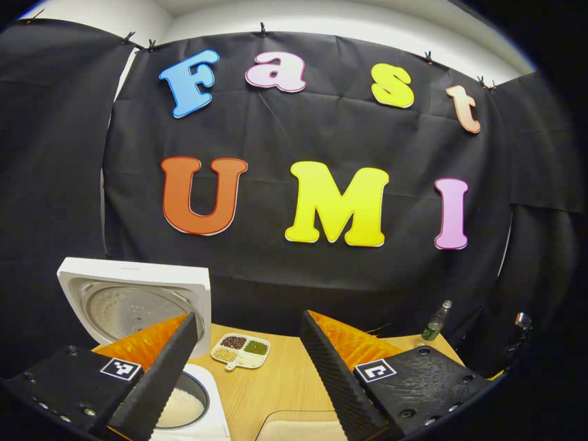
Q1. What distance separates the spot at <257, 385> from the camera?
a) 78 cm
b) 40 cm
c) 10 cm
d) 20 cm
A1. b

Q2. What distance is the spot at <292, 350> from the camera at?
a) 112 cm
b) 56 cm
A2. b

Q3. Give me the range from the camera to the spot at <330, 376>.
a) 76 cm
b) 18 cm
c) 37 cm
d) 9 cm
A3. d

